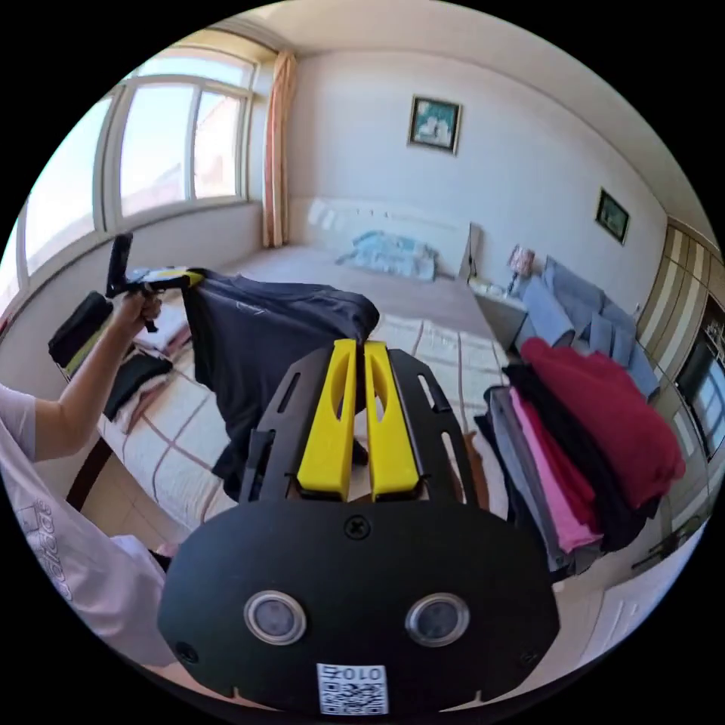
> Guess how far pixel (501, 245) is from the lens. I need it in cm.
153.7cm
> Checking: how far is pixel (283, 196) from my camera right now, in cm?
154.4cm
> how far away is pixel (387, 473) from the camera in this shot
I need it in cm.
6.2cm
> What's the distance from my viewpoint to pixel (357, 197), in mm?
1625mm
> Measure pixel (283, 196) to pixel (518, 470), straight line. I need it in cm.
242.8cm
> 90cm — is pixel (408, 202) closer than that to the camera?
No
